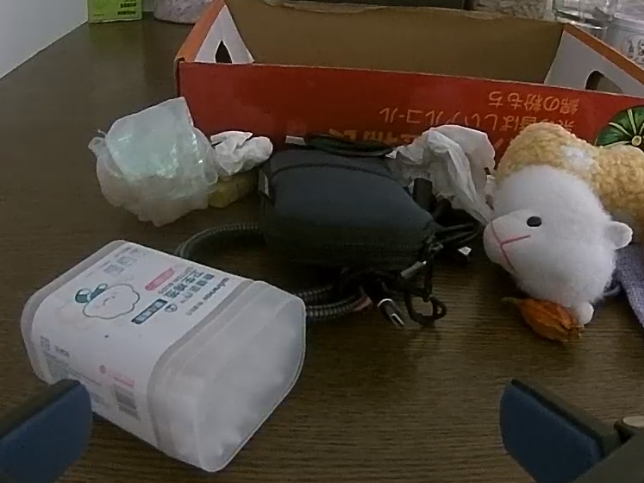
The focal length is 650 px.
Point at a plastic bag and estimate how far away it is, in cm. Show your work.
Position in the image: (155, 167)
Edges: (102, 188), (210, 143)
Apparent size = √((210 − 102)² + (188 − 143)²) = 117 px
Actual size ≈ 5.8 cm
Distance from the camera = focal length × actual size / apparent size = 650 × 5.8 / 117 = 32.2 cm
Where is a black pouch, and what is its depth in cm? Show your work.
Position in the image: (333, 210)
Edges: (261, 200), (436, 222)
Apparent size = √((436 − 261)² + (222 − 200)²) = 176 px
Actual size ≈ 7.3 cm
Distance from the camera = focal length × actual size / apparent size = 650 × 7.3 / 176 = 27.0 cm
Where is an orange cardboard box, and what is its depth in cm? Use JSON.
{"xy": [371, 74], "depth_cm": 35.6}
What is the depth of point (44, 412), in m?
0.113
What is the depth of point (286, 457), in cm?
20.9
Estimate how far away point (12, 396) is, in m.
0.225
